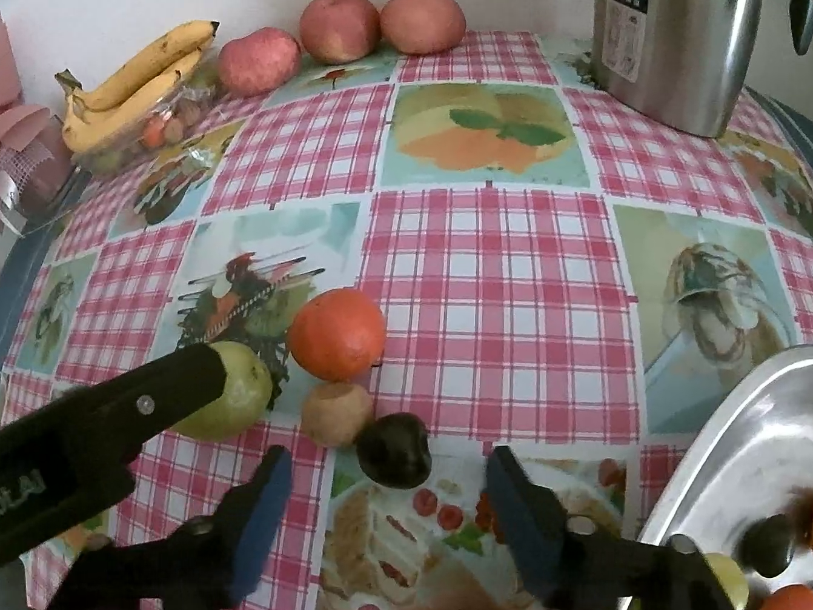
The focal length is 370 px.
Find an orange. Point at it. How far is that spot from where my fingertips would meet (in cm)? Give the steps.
Where the fingertips would meet: at (389, 459), depth ≈ 12.9 cm
Orange: at (338, 332), depth ≈ 12.8 cm
Forward = object depth − fingertip depth = 12.8 − 12.9 = -0.1 cm
Right of the fingertips ≈ -1.7 cm
Down from the fingertips ≈ -4.5 cm
Total distance = √(forward² + right² + down²) = √((-0.1)² + (-1.7)² + (-4.5)²) = 4.8 cm
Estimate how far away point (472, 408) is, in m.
0.136
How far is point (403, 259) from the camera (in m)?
0.165
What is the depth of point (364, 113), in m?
0.214
